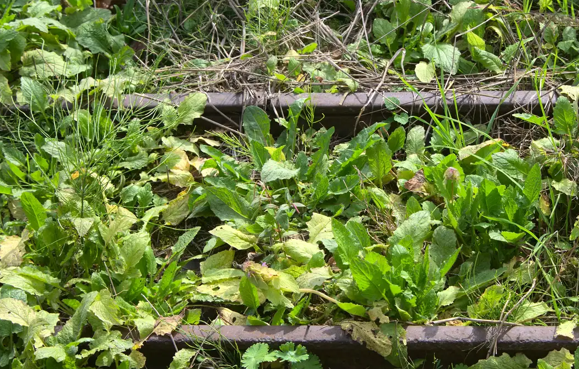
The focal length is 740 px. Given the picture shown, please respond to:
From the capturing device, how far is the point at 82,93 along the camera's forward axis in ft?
11.4

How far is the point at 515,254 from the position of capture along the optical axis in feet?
8.89

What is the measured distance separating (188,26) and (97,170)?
3.74 feet

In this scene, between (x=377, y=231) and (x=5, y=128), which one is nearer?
(x=377, y=231)

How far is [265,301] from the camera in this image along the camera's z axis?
266 cm

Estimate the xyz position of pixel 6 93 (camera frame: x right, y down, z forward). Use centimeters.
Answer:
(-127, -41, 343)

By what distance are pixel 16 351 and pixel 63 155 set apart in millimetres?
855

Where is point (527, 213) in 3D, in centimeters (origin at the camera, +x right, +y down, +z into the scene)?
(88, 11, 267)

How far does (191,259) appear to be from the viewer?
2863 millimetres

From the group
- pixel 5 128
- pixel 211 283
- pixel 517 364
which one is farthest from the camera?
pixel 5 128

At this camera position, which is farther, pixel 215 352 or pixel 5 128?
pixel 5 128

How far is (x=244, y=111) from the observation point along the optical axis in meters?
3.23

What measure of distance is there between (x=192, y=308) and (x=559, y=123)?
5.20 feet

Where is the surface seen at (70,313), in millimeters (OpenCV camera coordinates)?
(-787, 467, 2693)

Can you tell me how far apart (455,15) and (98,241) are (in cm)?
197

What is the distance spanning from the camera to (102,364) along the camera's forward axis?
2.45 m

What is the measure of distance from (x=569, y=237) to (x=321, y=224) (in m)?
0.93

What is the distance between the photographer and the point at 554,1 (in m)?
3.71

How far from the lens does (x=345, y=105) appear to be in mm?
3259

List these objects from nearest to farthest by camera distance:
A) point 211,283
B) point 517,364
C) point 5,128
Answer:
1. point 517,364
2. point 211,283
3. point 5,128

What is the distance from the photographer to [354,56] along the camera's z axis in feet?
11.8

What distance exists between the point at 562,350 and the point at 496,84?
1.41m

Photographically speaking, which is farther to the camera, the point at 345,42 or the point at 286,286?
the point at 345,42
